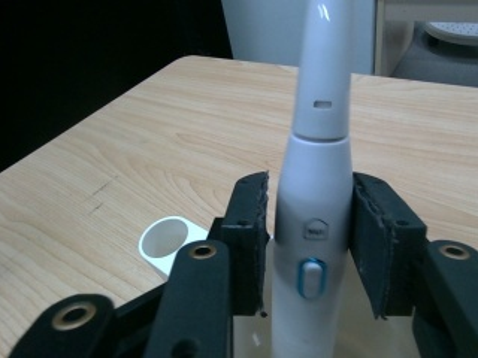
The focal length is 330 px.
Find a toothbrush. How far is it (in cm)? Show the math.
Pixel: (315, 149)
Edge pixels: (280, 176), (353, 182)
Apparent size = √((353 - 280)² + (182 - 176)²) = 73 px
Actual size ≈ 2.0 cm
Depth = focal length · actual size / apparent size = 330 · 2.0 / 73 = 9.0 cm
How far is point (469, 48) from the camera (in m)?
1.654
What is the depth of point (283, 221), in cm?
9.1
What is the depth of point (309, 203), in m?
0.086
